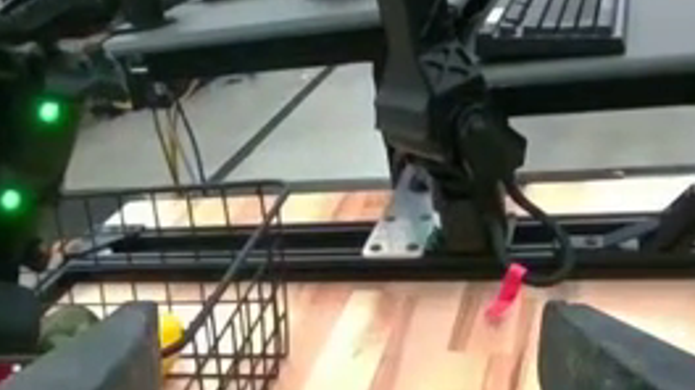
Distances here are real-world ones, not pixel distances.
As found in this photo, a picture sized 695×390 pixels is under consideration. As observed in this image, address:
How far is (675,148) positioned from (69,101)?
2.493 metres

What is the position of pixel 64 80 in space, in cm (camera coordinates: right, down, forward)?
(-15.6, -6.3, 45.5)

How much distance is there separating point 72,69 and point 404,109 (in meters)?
0.256

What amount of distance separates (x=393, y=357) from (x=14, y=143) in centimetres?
28.9

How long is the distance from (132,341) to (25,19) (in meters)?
0.380

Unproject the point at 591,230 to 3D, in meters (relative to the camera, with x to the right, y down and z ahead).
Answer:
(0.185, 0.027, 0.673)

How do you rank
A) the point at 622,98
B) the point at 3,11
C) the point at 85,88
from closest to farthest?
1. the point at 3,11
2. the point at 85,88
3. the point at 622,98

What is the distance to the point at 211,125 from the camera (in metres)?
3.819

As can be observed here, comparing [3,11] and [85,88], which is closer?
[3,11]

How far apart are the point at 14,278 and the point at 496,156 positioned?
350 millimetres

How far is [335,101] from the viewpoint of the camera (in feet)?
12.624

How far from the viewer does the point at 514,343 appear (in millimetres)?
585

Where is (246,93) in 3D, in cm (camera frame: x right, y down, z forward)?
(-50.9, -50.0, 418.2)

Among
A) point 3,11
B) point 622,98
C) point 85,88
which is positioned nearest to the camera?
point 3,11

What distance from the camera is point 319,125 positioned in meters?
3.627

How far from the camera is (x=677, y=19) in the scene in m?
1.027

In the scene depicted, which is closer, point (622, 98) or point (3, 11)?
point (3, 11)

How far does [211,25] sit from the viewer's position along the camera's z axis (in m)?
1.073

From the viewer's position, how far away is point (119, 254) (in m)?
0.789

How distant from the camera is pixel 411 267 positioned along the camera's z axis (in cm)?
68.8

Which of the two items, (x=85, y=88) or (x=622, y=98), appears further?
(x=622, y=98)

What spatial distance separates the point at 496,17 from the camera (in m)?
1.070

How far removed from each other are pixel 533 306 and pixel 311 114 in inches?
125.09
